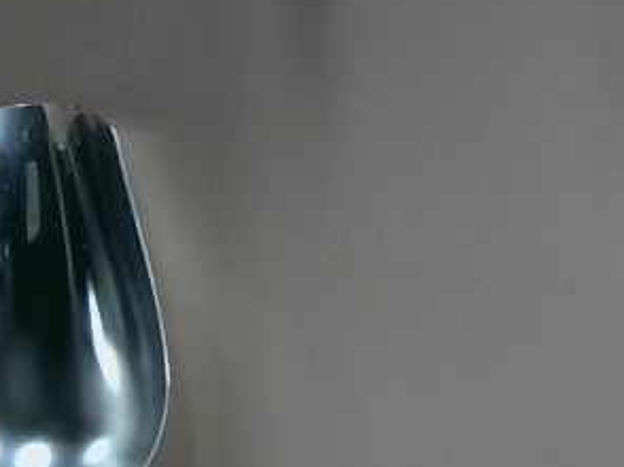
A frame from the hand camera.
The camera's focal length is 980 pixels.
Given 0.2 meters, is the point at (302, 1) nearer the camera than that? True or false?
false
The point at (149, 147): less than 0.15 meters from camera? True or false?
false
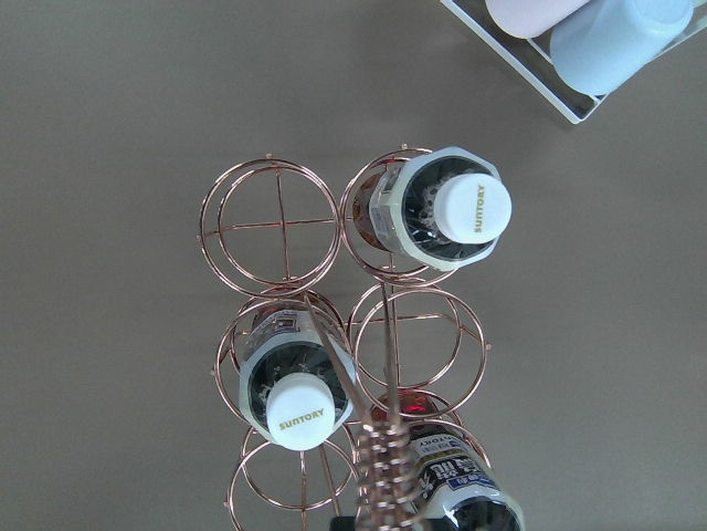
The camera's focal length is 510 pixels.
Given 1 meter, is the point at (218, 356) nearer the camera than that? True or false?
true
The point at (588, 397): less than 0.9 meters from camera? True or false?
true
